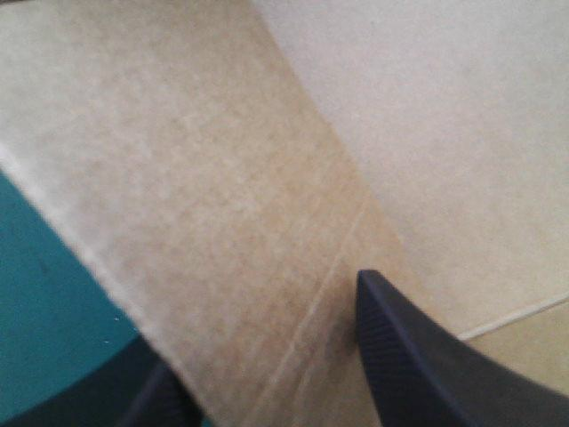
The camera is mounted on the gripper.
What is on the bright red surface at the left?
That surface is teal, not red.

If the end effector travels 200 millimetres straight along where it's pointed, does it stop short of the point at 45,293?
Nope.

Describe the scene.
A close view of plain brown cardboard, with folds or creases and what looks like a flap, fills most of the picture. Dark, blurry gripper fingers reach in from the bottom edge. A teal surface shows at the left.

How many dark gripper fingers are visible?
Two dark gripper fingers are visible.

